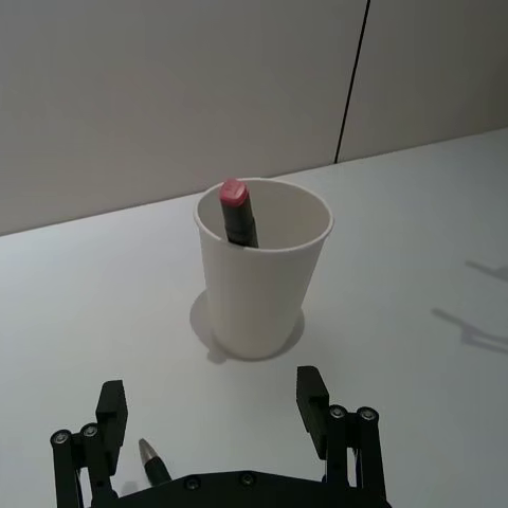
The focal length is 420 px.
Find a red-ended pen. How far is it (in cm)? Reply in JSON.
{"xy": [236, 205], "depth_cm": 21.6}
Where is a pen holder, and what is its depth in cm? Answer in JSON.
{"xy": [257, 286], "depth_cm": 26.3}
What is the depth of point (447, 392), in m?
0.298
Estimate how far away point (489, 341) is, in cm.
33.5
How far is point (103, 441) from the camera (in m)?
0.150
